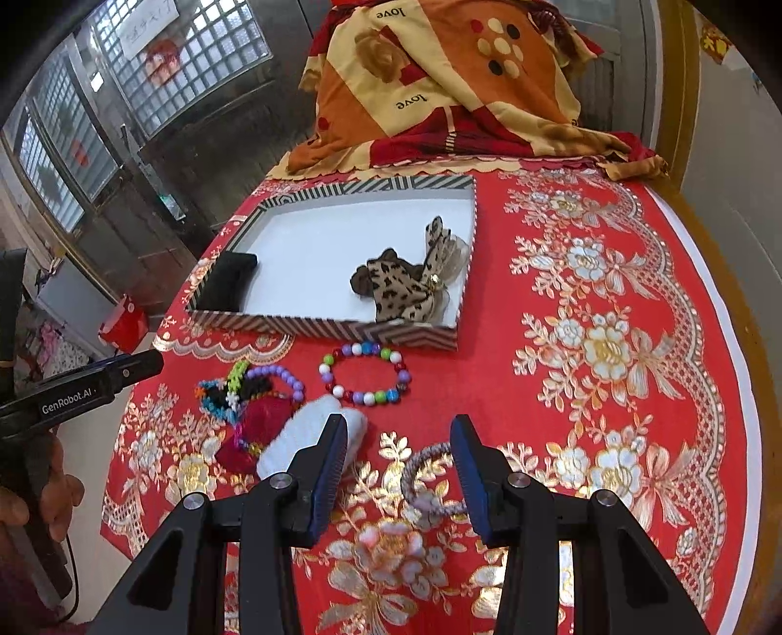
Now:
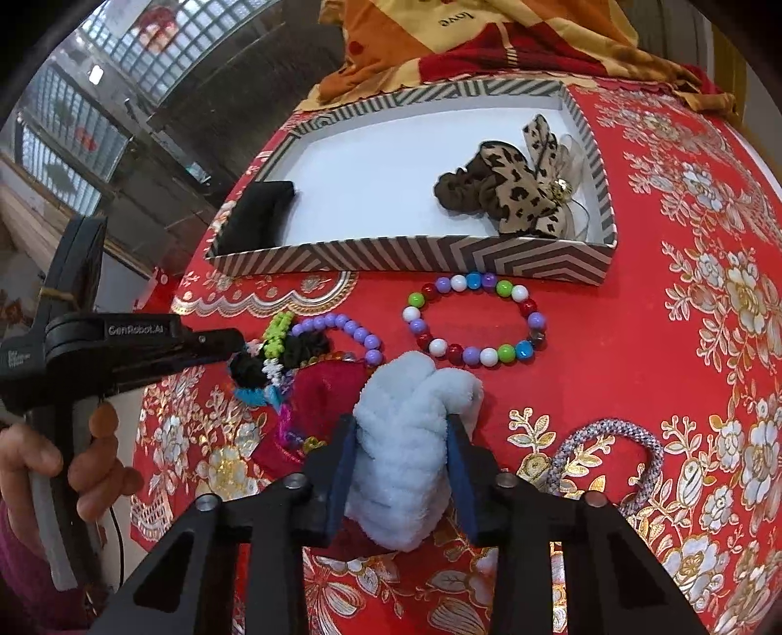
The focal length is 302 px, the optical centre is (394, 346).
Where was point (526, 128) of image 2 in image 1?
[427, 227]
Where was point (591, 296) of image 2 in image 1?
[449, 358]
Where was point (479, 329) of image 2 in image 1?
[365, 381]
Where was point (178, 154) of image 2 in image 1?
[160, 190]
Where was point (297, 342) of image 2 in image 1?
[250, 382]
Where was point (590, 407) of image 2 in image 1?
[437, 433]
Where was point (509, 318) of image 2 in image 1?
[386, 374]
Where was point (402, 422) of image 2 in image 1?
[304, 431]
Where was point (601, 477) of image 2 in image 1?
[445, 481]
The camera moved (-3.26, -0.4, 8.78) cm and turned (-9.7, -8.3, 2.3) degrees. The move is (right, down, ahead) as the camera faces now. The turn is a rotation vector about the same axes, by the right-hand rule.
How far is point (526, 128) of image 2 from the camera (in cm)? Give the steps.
In image 1: (427, 227)
Lens distortion: too large to triangulate
Estimated depth ~ 16.6 cm
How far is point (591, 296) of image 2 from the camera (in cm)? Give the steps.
In image 1: (449, 358)
Lens distortion: too large to triangulate
Estimated depth ~ 14.2 cm
